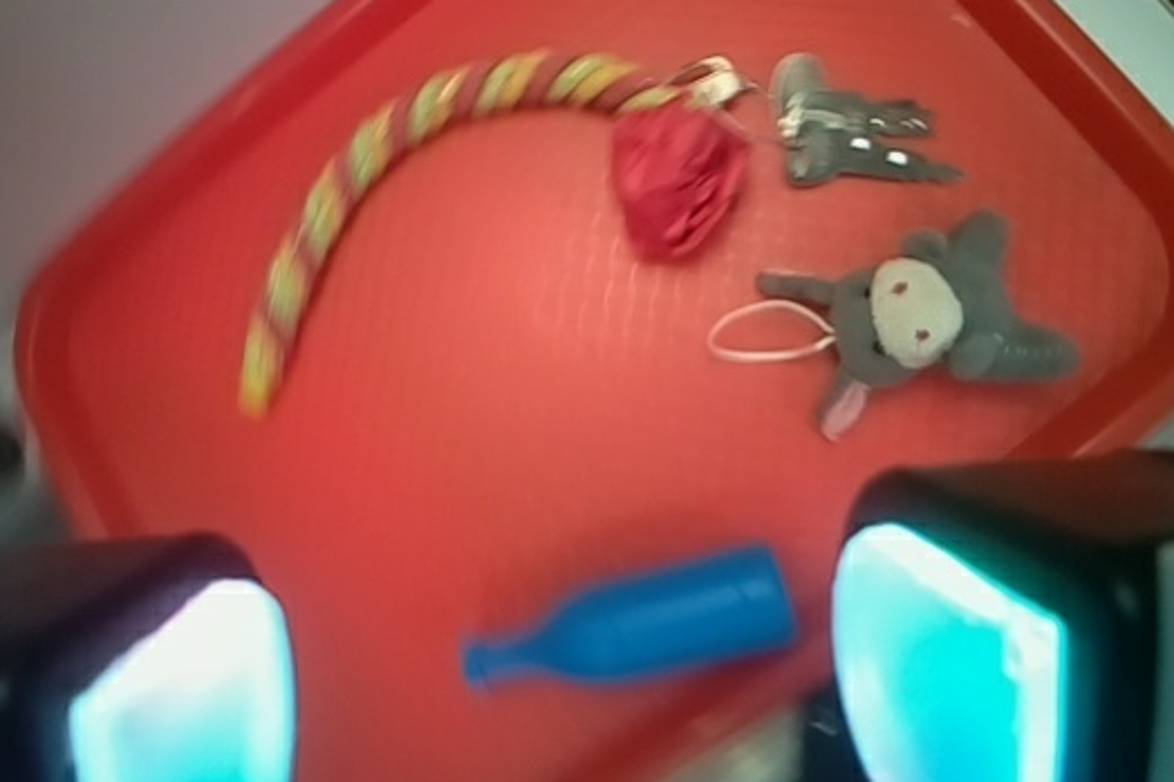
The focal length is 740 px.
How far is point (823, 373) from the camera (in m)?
0.26
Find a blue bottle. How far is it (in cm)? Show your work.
Pixel: (639, 621)
Edges: (464, 673), (790, 591)
Span in the image = sqrt((790 - 464)^2 + (673 - 591)^2) = 336 px
Real span ≈ 11.5 cm
Distance = focal length * real span / span in the image = 740 * 11.5 / 336 = 25.3 cm
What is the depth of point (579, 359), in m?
0.27
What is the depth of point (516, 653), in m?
0.24
